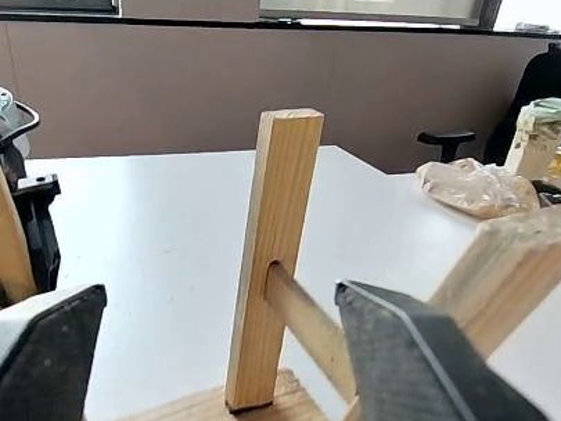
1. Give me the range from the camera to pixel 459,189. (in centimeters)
The camera is 74.3 cm from pixel 459,189.
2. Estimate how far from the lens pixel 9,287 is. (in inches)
Pixel 9,287 sits about 8.5 in away.
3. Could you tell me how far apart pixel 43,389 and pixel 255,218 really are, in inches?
Estimated: 6.7 in.
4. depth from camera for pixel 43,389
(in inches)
Approximately 2.5 in.
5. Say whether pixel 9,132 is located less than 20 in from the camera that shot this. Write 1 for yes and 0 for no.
1
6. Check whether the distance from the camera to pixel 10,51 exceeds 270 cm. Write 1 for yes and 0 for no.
0
